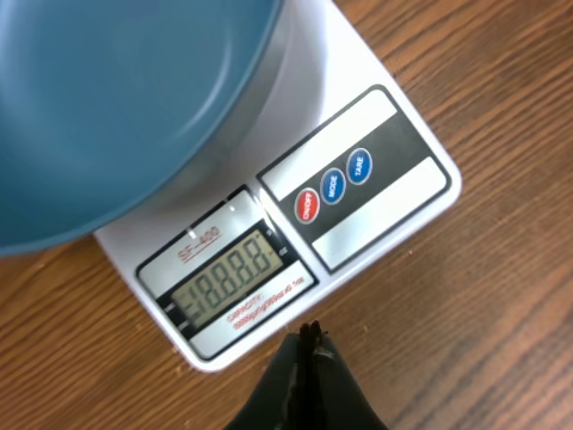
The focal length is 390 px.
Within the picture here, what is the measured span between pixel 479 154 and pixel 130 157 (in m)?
0.154

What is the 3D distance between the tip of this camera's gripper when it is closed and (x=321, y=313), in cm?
9.5

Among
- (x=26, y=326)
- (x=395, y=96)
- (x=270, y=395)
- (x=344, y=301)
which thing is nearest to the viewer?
(x=270, y=395)

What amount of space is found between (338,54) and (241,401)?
0.567 ft

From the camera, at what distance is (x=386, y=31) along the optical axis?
0.185m

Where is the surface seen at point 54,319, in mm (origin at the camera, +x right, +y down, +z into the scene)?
(-125, 56, 217)

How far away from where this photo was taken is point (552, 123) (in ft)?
0.557

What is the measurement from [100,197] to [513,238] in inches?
6.96

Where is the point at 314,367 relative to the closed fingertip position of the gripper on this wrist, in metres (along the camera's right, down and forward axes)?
(0.000, -0.004, -0.020)

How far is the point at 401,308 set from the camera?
0.181 metres

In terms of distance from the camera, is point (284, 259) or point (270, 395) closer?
point (270, 395)

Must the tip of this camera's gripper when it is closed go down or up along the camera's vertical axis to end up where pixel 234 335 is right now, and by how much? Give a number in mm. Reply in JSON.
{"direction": "down", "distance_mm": 22}

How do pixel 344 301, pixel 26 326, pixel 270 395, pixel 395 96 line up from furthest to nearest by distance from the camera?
pixel 26 326 → pixel 344 301 → pixel 395 96 → pixel 270 395

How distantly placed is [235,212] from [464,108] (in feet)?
0.386

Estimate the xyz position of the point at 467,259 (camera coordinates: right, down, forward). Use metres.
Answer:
(0.085, 0.021, 0.176)

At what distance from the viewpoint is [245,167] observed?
0.575ft

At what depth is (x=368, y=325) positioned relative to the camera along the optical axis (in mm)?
184

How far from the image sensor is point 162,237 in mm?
182

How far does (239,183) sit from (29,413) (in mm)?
175

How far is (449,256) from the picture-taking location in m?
0.178

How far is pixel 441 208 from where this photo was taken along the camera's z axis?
166 millimetres

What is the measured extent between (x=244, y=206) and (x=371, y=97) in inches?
2.90

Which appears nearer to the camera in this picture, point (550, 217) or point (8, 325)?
point (550, 217)

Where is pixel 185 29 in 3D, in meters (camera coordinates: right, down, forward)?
(-0.041, -0.075, 0.160)

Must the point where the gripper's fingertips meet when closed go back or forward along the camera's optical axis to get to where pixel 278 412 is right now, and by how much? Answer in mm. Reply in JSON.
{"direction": "back", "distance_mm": 36}

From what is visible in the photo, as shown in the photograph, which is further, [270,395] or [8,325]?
[8,325]

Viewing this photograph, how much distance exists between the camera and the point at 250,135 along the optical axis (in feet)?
0.573
